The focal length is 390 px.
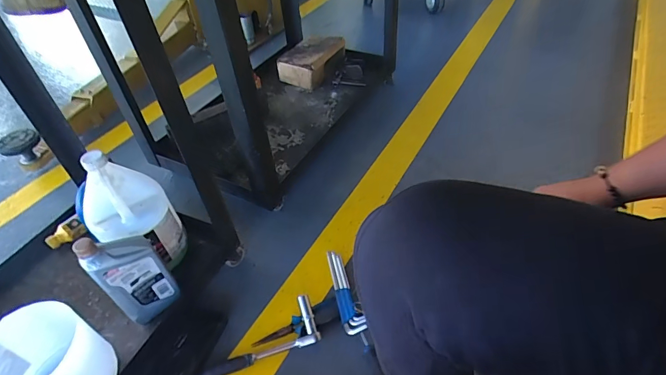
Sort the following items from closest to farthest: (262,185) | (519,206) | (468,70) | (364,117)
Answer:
(519,206) < (262,185) < (364,117) < (468,70)

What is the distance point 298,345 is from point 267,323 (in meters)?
0.10

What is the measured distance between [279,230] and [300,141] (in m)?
0.30

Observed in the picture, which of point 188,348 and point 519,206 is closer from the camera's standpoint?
point 519,206

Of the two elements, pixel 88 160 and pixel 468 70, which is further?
pixel 468 70

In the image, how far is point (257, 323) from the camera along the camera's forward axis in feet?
2.76

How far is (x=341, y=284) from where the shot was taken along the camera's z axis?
886 mm

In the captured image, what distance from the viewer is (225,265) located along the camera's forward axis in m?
0.94

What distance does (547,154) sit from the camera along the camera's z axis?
1.89 metres

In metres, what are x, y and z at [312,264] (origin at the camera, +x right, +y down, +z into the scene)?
(-0.050, 0.189, 0.961)

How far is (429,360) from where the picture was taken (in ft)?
1.27

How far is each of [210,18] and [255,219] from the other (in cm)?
53.6

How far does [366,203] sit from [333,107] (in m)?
0.41

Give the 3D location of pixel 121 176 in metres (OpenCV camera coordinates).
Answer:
(-0.403, -0.020, 0.744)

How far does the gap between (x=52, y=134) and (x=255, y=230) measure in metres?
0.52

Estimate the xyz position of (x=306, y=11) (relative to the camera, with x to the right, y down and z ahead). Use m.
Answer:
(-0.145, -0.964, 2.139)

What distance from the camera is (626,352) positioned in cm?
34.7

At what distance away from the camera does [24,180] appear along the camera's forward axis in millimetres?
1255

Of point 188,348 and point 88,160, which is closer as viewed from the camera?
point 88,160

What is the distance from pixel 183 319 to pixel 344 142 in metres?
0.71

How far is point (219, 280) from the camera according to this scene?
3.002 feet

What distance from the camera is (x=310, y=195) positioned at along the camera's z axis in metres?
1.17

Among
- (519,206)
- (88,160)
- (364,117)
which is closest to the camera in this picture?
(519,206)
